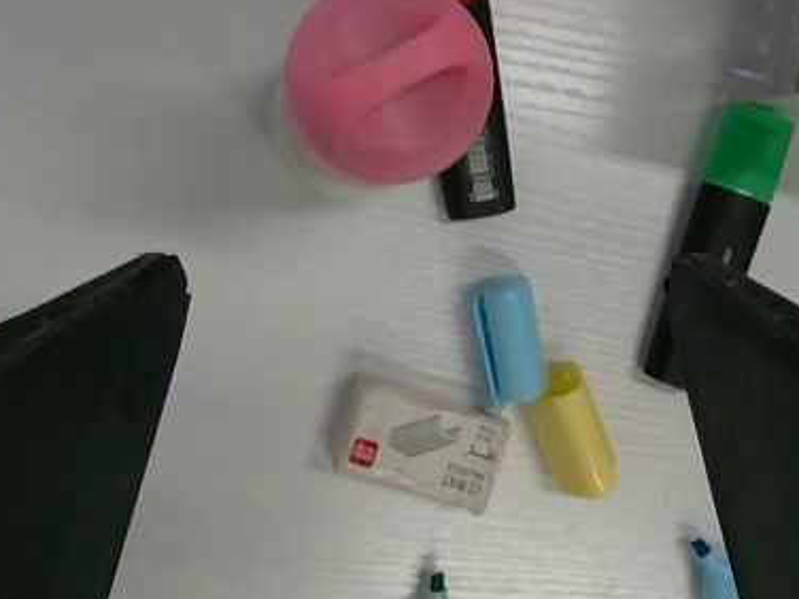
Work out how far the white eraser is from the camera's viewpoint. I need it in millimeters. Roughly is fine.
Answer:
Approximately 270 mm.
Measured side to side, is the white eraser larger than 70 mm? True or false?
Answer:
False.
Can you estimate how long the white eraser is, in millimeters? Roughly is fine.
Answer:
Approximately 53 mm.
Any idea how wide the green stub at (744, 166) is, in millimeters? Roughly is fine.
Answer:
Approximately 25 mm.
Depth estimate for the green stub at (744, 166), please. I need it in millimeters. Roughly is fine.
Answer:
Approximately 296 mm.
